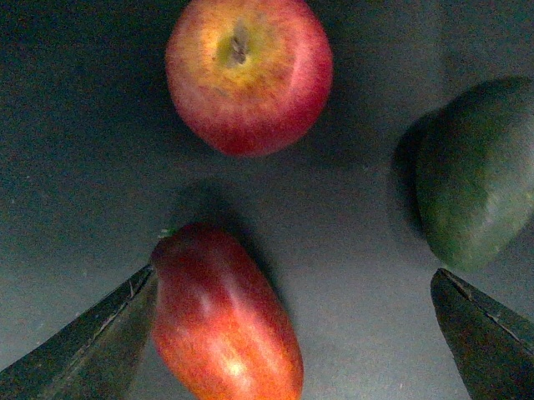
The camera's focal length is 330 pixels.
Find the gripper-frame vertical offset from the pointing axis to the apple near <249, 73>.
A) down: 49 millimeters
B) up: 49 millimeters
B
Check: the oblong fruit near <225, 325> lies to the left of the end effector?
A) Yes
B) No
A
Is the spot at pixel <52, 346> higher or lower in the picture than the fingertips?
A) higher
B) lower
B
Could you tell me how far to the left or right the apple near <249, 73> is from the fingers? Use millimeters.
Left: 15 millimeters
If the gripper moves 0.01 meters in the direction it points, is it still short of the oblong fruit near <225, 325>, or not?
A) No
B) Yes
B
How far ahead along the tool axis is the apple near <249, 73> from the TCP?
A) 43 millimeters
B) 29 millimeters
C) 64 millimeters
C
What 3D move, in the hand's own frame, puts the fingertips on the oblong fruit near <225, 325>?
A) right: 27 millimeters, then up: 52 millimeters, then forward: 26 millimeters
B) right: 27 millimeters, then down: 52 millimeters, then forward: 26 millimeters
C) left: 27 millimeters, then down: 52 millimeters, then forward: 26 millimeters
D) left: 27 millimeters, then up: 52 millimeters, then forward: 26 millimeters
C
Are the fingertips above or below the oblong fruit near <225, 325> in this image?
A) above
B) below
A
